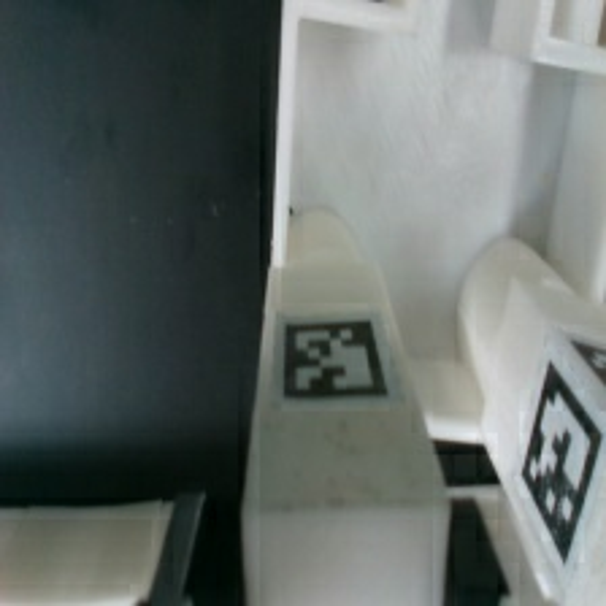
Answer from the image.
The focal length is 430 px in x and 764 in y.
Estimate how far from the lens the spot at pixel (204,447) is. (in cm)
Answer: The spot at pixel (204,447) appears at a camera distance of 16.8 centimetres.
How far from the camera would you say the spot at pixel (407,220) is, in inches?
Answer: Measured from the camera, the spot at pixel (407,220) is 6.0 inches away.
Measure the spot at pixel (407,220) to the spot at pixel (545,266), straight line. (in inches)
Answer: The distance from the spot at pixel (407,220) to the spot at pixel (545,266) is 1.8 inches.
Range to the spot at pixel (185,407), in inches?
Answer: The camera is separated from the spot at pixel (185,407) by 6.5 inches.
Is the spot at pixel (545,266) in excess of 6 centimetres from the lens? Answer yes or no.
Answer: yes
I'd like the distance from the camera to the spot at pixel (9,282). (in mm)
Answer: In this image, the depth of the spot at pixel (9,282) is roughly 150 millimetres.
